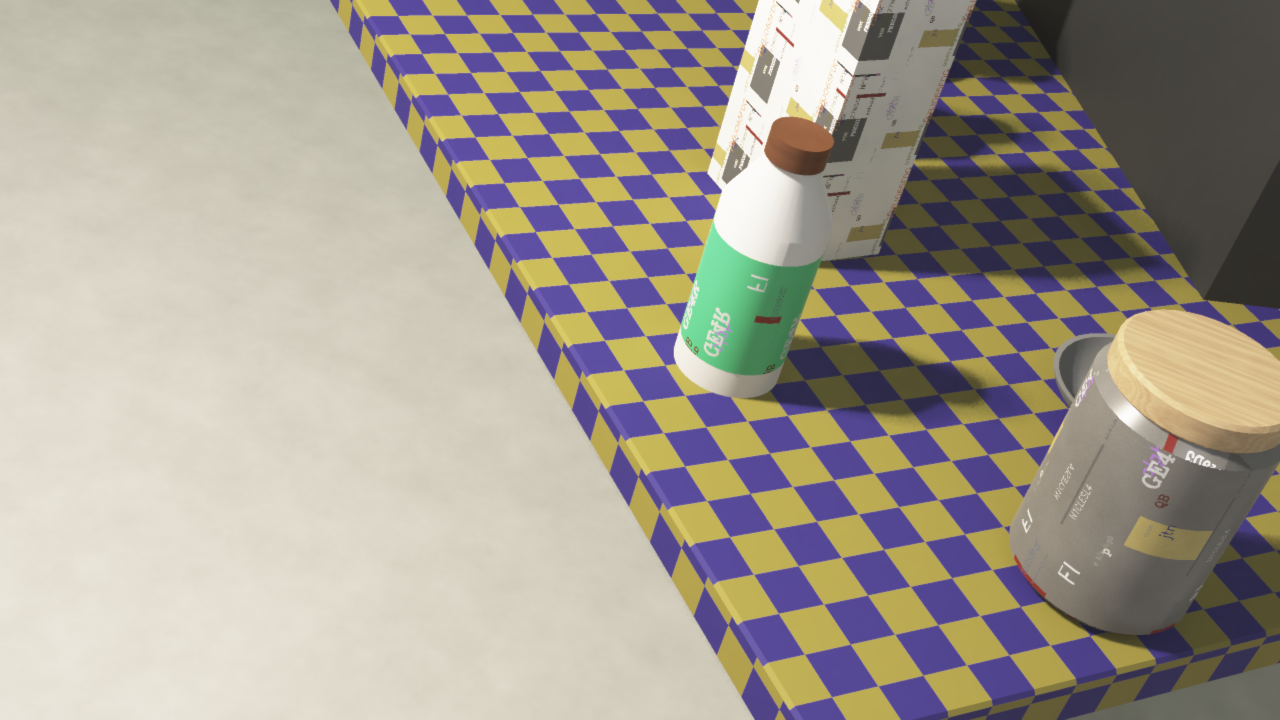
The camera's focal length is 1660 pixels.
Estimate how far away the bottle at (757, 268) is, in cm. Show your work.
Physical size ≈ 14.5 cm
Edge pixels: (716, 393), (807, 120)
Size in pixels = √((807 - 716)² + (393 - 120)²) = 288 px
Distance from the camera = focal length · physical size / size in pixels = 1660 · 14.5 / 288 = 83.6 cm
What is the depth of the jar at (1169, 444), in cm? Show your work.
Physical size ≈ 14.7 cm
Edge pixels: (1080, 621), (1229, 327)
Size in pixels = √((1229 - 1080)² + (621 - 327)²) = 330 px
Distance from the camera = focal length · physical size / size in pixels = 1660 · 14.7 / 330 = 73.9 cm
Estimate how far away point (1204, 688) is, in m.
1.632
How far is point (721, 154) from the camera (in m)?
0.977
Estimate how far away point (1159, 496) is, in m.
0.703
